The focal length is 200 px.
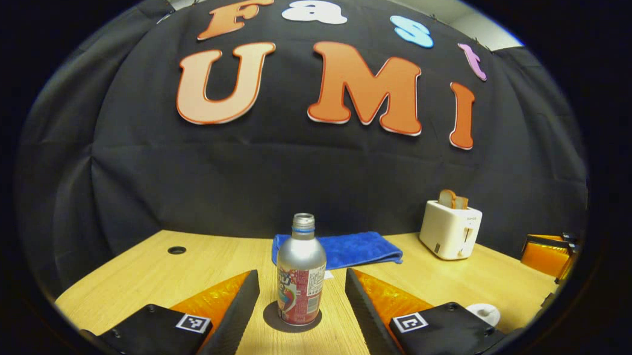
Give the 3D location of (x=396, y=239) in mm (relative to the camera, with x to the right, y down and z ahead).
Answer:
(249, 207, 521)

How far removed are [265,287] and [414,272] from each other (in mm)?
306

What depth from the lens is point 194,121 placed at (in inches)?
15.44

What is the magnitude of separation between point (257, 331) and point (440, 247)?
1.498 ft

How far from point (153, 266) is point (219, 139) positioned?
0.37m

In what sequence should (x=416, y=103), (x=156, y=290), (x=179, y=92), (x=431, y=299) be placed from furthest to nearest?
(x=416, y=103), (x=179, y=92), (x=431, y=299), (x=156, y=290)

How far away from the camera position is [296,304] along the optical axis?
16.9cm

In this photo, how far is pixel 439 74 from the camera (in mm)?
476

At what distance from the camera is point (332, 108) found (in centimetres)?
43.9

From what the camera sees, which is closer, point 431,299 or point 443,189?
point 431,299

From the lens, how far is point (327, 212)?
495 mm

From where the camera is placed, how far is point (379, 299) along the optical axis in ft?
0.29

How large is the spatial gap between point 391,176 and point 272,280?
0.41 metres

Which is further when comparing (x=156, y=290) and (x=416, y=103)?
(x=416, y=103)

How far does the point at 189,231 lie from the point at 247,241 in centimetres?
18.2

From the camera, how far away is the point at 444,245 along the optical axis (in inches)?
14.75

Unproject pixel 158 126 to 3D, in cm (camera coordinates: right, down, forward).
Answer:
(-41.4, -17.0, 36.9)

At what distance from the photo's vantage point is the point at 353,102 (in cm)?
44.2

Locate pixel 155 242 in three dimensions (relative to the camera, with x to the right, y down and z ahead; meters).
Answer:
(-0.425, 0.188, 0.352)

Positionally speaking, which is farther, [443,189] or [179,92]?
[443,189]

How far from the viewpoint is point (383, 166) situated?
491mm

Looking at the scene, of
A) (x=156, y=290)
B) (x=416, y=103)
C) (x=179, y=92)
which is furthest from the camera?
(x=416, y=103)

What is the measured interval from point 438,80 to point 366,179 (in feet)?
1.60
